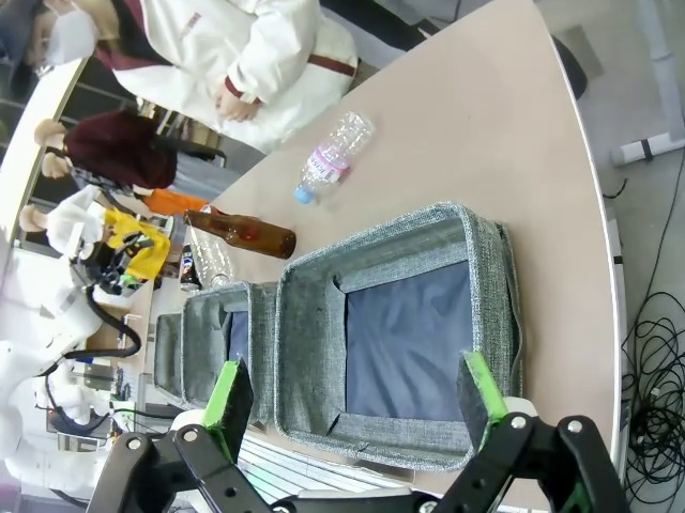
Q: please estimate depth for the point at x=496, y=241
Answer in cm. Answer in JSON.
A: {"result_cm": 32.3}
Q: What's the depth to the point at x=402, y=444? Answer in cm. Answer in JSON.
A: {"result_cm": 38.5}
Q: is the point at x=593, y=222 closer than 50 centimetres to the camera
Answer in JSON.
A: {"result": true}
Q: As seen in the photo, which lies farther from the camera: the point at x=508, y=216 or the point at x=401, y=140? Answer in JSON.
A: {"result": "point at x=401, y=140"}
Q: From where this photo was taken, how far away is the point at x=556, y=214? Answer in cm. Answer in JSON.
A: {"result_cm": 32.2}
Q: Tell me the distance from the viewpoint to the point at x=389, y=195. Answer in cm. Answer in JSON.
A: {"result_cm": 50.6}
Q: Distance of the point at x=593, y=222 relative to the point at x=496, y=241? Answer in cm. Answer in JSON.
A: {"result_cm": 9.4}
